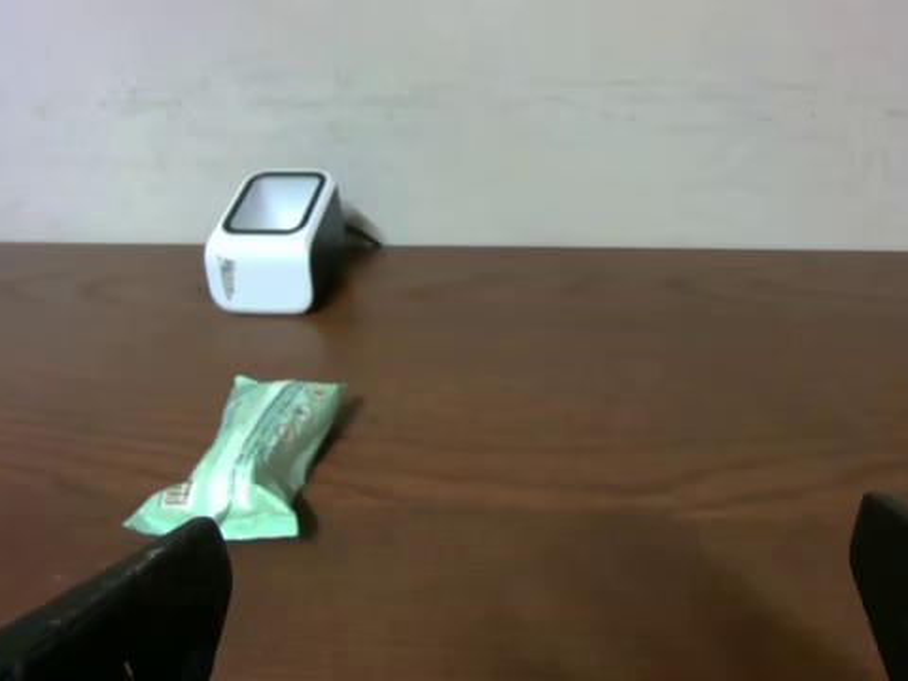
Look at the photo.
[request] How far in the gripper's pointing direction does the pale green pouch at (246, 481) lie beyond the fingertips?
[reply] The axial distance from the jaws to the pale green pouch at (246, 481) is 158mm.
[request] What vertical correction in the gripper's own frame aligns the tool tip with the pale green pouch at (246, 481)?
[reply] In the tool frame, the vertical correction needed to align with the pale green pouch at (246, 481) is 108mm down.
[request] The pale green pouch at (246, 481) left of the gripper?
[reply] yes
